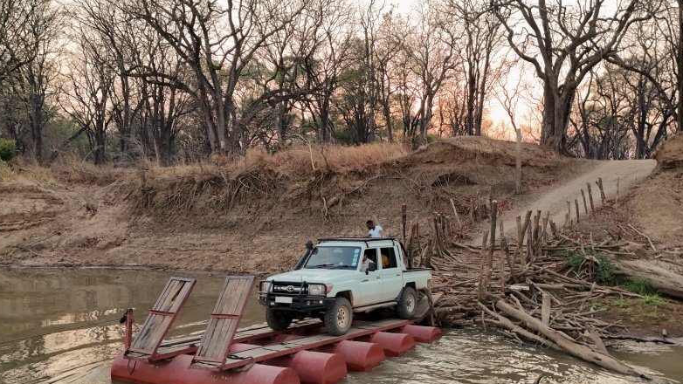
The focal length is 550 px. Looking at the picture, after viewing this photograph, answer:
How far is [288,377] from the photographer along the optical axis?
745cm

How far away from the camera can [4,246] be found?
89.6ft

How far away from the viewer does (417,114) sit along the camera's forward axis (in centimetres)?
4785

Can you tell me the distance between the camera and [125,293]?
1779cm

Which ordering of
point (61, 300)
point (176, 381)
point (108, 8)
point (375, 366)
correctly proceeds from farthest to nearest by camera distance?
point (108, 8)
point (61, 300)
point (375, 366)
point (176, 381)

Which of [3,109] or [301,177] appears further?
[3,109]

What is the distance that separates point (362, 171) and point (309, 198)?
297 cm

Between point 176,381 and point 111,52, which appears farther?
point 111,52

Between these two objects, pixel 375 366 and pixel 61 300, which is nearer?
pixel 375 366

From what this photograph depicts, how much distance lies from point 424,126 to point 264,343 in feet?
116

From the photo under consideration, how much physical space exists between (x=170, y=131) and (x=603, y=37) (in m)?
37.4

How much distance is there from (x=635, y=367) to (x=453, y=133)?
4632cm

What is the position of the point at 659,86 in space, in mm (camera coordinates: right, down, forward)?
(19228, -6361, 32206)

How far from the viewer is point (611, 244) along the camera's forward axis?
1446 cm

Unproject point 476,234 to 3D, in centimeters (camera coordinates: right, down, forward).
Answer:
(541, 170, 2162)

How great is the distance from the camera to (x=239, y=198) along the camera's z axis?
2804 centimetres

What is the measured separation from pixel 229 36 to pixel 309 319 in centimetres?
2537

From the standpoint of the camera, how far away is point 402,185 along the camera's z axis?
86.2 feet

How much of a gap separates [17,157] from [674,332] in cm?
3666

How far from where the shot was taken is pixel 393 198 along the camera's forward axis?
84.9 feet

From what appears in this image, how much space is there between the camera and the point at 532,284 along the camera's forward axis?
41.2ft

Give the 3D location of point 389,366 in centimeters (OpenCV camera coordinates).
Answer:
(84, 301, 931)

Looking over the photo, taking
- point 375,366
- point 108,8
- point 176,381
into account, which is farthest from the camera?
point 108,8
